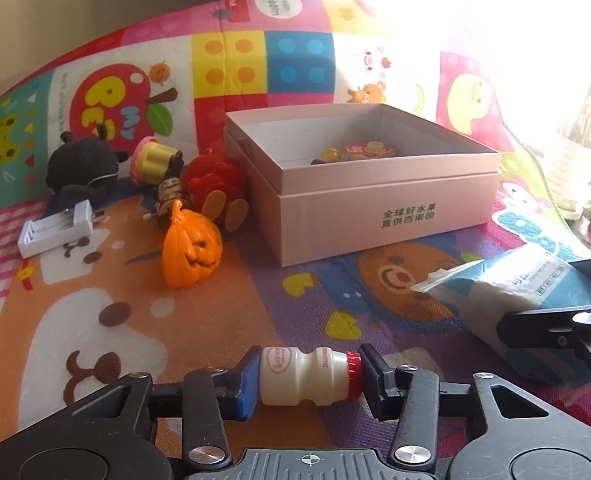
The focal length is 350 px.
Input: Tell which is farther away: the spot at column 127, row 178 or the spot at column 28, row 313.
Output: The spot at column 127, row 178.
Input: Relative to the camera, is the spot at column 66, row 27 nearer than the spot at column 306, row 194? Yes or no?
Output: No.
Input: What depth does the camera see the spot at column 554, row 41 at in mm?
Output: Approximately 1287 mm.
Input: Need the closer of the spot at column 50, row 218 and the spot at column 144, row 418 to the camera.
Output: The spot at column 144, row 418.
